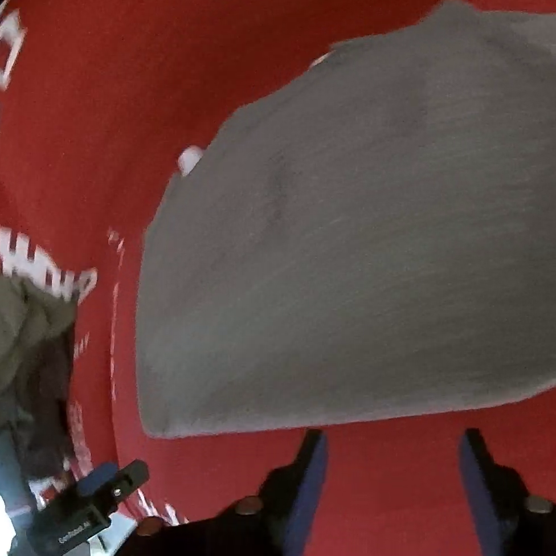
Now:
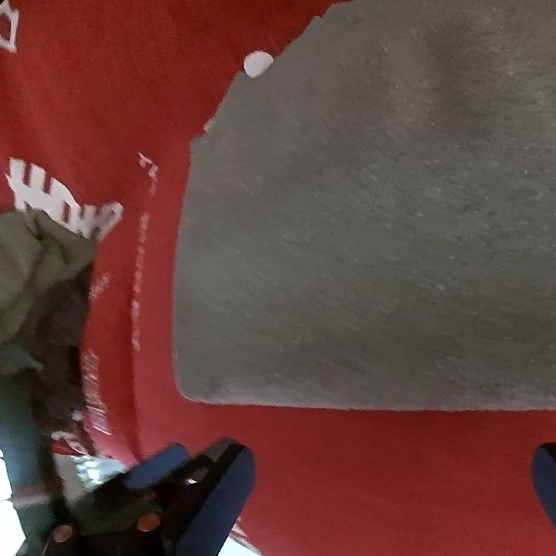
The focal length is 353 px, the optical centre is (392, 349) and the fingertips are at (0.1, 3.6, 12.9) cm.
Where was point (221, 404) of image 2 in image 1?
[175, 438]
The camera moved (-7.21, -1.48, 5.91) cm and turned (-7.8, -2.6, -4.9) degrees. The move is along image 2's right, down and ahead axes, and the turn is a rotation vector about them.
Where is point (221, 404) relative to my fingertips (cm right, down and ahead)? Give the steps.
In image 1: (175, 438)
Lens distortion: too large to triangulate
Estimated depth ≈ 23.7 cm
Right of the camera ≈ -12.6 cm
Down from the camera ≈ 4.1 cm
Offset = (right, down, depth) - fingertips = (-12.6, 4.1, 23.7) - (0.1, 3.6, 12.9) = (-12.7, 0.5, 10.8) cm
Between the fingers? no
